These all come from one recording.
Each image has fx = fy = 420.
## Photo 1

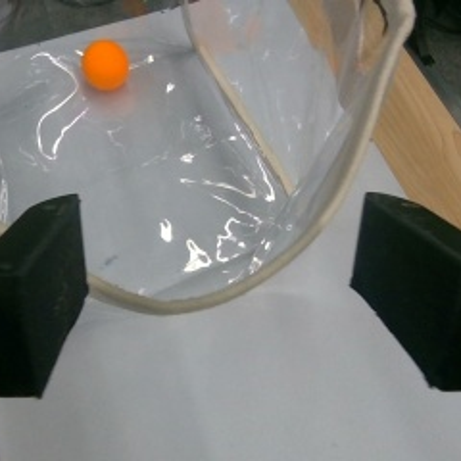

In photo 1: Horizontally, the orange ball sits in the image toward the left.
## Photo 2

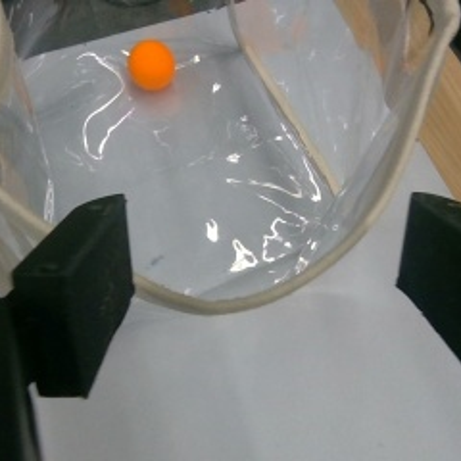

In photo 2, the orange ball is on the left.
